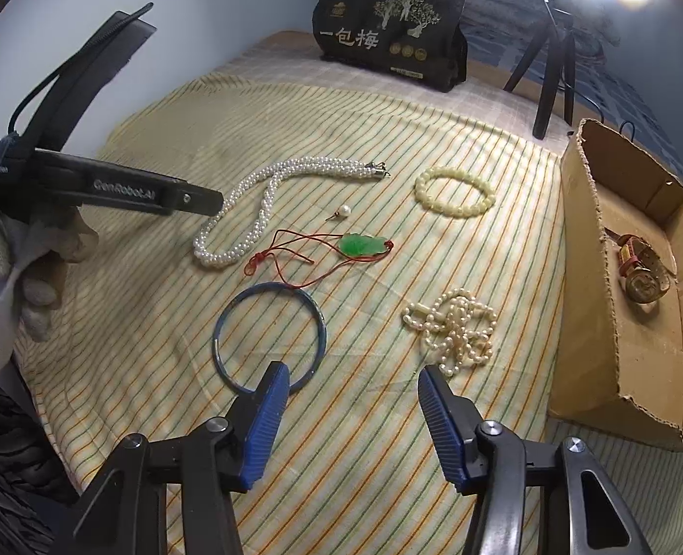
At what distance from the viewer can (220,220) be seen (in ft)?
0.718

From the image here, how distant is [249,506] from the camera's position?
0.118 metres

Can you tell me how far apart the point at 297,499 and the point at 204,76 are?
22.22 inches

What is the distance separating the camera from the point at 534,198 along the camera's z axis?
0.687 ft

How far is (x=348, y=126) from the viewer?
270 mm

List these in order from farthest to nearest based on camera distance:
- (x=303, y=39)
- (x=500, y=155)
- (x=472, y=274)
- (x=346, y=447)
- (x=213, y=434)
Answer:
(x=303, y=39), (x=500, y=155), (x=472, y=274), (x=346, y=447), (x=213, y=434)

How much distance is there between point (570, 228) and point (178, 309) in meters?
0.287

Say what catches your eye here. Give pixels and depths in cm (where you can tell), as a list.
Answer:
- thin blue ring bangle (269, 337)
- open cardboard box (587, 292): 11.9 cm
- wristwatch (643, 270)

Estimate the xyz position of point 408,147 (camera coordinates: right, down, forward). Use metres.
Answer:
(0.060, -0.117, 0.248)

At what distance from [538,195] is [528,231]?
50 millimetres

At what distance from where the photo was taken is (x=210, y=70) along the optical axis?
1.408ft

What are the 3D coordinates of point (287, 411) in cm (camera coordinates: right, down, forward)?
(-2.9, 7.0, 14.6)

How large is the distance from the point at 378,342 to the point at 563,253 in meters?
0.157

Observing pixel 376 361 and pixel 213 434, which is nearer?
pixel 213 434

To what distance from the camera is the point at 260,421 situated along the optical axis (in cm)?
7.8

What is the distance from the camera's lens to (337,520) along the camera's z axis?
4.44 inches

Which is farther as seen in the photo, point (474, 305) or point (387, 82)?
point (387, 82)

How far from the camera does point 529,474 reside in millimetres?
53
